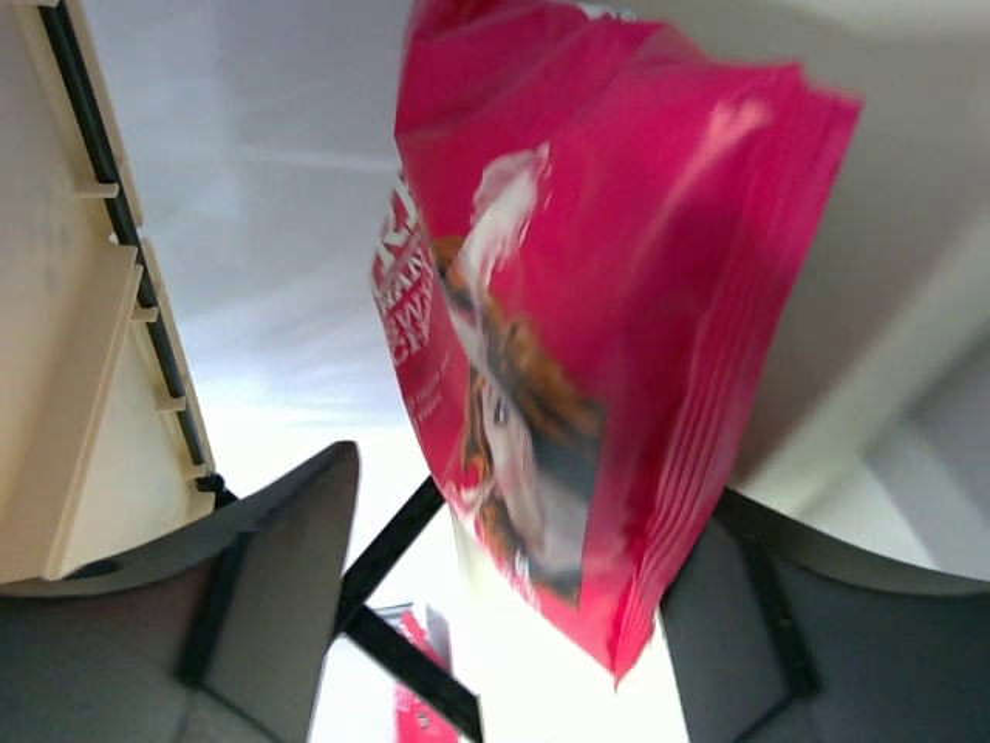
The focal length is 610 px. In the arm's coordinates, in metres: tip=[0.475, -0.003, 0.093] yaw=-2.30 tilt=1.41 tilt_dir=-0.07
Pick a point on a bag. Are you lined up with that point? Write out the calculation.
Bag: pixel (610, 197)
Going straight down, the gripper lands at: (495, 457)
Offset right in the image ~ 0.059 m
Offset up in the image ~ 0.046 m
Image right, in the arm's axes = (cos(yaw), sin(yaw)) = (cos(-2.30), sin(-2.30)) = (-0.666, -0.746)
Image up, in the arm's axes = (-sin(yaw), cos(yaw)) = (0.746, -0.666)
Move = offset right * image right + offset up * image up = 0.059 * (-0.666, -0.746) + 0.046 * (0.746, -0.666) = (-0.005, -0.075) m
New position = tip + move = (0.475, -0.003) + (-0.005, -0.075) = (0.470, -0.078) m
Distance to move = sqrt((-0.005)**2 + (-0.075)**2) = 0.075 m
Lined up (within 0.02 m)? 0.075 >= 0.02, so no
